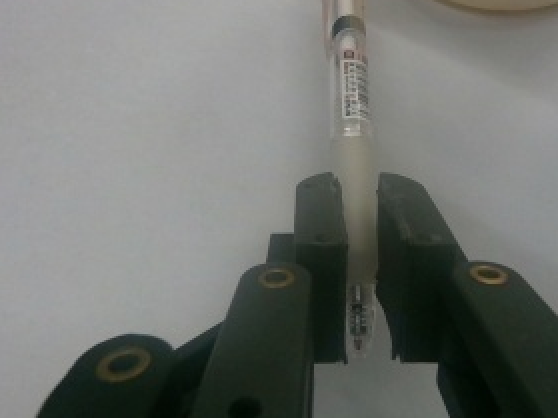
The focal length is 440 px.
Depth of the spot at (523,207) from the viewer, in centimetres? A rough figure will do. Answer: Roughly 13 cm
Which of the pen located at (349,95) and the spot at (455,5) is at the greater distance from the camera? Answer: The spot at (455,5)
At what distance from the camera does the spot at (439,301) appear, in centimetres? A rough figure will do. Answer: Roughly 8 cm
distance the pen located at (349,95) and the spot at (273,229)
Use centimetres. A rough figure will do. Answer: Roughly 5 cm
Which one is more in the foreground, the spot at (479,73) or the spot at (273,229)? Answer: The spot at (273,229)
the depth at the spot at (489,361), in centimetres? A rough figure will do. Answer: Roughly 6 cm
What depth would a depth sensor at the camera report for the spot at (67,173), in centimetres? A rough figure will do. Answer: Roughly 15 cm
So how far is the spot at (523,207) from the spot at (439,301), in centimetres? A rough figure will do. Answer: Roughly 7 cm
